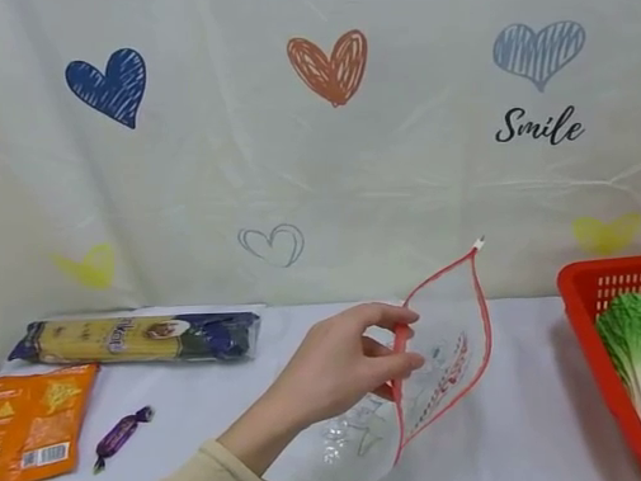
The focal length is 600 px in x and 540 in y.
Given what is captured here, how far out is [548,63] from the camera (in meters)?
0.531

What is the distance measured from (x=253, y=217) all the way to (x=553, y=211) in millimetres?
344

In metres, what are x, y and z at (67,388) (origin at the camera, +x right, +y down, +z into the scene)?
(-0.272, 0.179, 0.686)

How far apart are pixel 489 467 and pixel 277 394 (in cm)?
26.0

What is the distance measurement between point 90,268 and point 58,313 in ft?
0.312

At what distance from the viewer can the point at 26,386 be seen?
0.703 meters

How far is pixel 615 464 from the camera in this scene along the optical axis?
1.721 feet

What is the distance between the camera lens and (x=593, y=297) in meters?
0.584

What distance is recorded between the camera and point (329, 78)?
569 mm

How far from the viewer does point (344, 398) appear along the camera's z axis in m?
0.421

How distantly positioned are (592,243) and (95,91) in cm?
56.2

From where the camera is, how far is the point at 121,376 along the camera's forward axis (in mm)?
716

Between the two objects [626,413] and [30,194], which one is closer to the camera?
[626,413]

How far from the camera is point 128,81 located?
593mm

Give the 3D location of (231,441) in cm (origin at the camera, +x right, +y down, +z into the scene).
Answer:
(-5.6, 14.4, 39.6)

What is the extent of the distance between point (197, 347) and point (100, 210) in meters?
0.202

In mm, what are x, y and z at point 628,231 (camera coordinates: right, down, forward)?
(351, -12, 644)

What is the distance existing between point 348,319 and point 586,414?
0.304 m

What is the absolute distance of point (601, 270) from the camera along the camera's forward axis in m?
0.580
